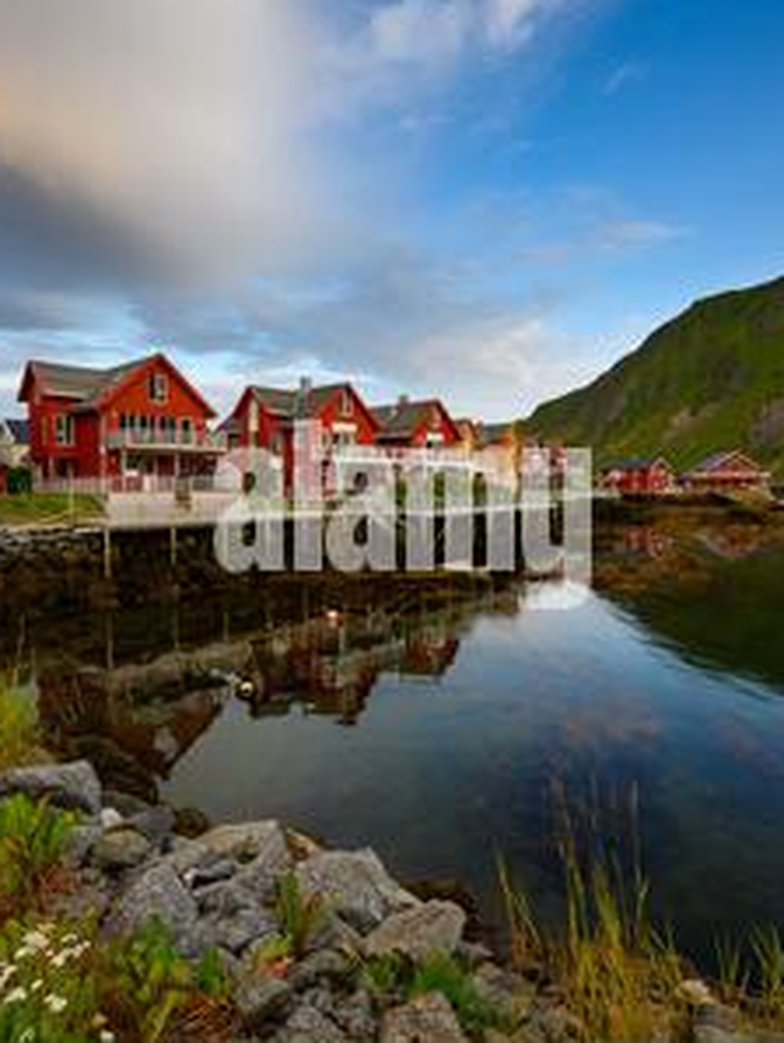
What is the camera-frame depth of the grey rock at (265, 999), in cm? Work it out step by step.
Edge pixels: (235, 999), (293, 999)
Physical span parallel to the image plane ≈ 31.4 cm
Span in pixels = 293 − 235 = 58 px
Focal length ≈ 690 px
Distance = focal length × physical span ÷ span in pixels = 690 × 31.4 ÷ 58 = 373.6 cm
